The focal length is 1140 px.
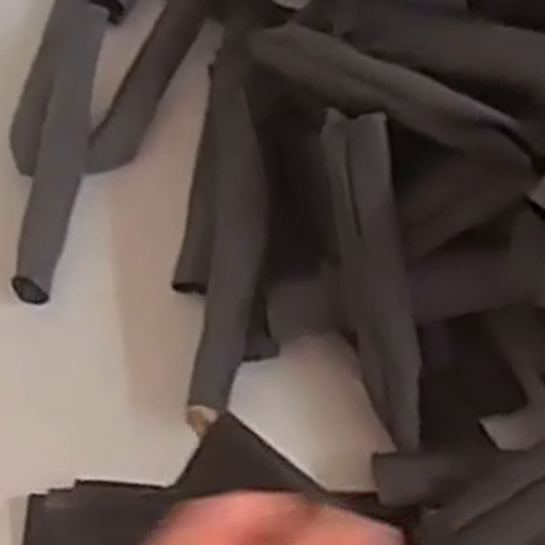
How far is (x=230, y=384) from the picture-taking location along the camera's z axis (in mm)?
652

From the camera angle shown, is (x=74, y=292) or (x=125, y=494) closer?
(x=125, y=494)

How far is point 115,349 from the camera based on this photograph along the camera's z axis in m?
0.679

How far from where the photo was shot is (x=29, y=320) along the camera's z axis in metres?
0.687

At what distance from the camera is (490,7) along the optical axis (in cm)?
59.3

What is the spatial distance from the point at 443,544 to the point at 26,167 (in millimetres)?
328

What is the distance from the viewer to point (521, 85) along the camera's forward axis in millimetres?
568

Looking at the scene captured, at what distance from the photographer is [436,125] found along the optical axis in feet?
1.950

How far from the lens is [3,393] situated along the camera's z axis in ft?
2.200

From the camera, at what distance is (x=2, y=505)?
64.6 cm

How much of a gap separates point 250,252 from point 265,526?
0.274 m

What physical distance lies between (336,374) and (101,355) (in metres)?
0.139

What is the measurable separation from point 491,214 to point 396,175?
5.5 centimetres

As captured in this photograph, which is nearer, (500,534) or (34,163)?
(500,534)

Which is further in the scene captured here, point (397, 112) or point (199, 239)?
point (199, 239)

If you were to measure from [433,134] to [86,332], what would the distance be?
240 mm

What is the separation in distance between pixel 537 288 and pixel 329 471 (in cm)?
15.2

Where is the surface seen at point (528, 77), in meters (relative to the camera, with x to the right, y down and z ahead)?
(0.126, -0.096, 0.565)

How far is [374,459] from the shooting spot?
2.105ft

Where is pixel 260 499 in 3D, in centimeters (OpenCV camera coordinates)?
(-0.5, 7.8, 40.7)

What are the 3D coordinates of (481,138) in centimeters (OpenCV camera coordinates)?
(10.6, -6.8, 58.6)
